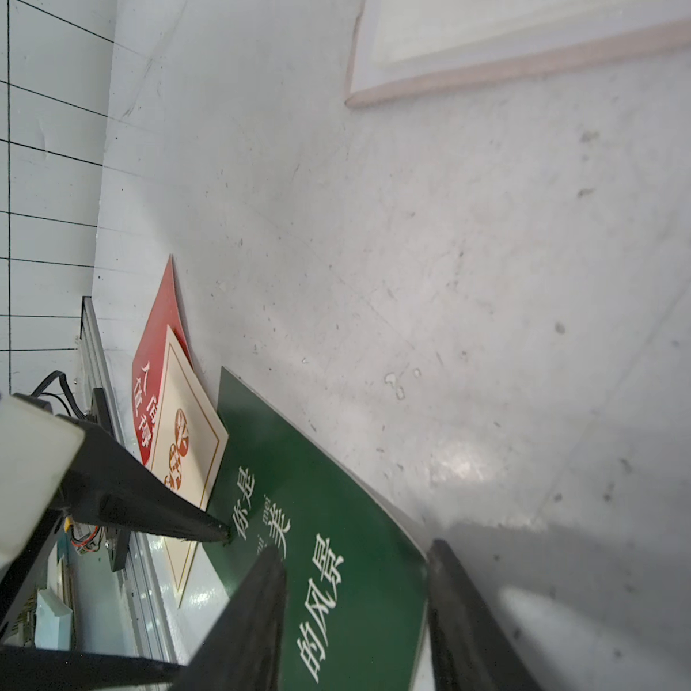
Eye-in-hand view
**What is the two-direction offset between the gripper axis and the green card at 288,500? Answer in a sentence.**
In gripper coordinates, pointing the fingers straight at the green card at 288,500 calls for a shift of 2.6cm left and 2.9cm down.

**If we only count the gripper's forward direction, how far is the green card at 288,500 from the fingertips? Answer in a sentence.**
Depth-wise, along the approach, the green card at 288,500 lies in front of the fingers by 4.7cm.

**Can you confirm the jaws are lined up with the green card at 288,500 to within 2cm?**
no

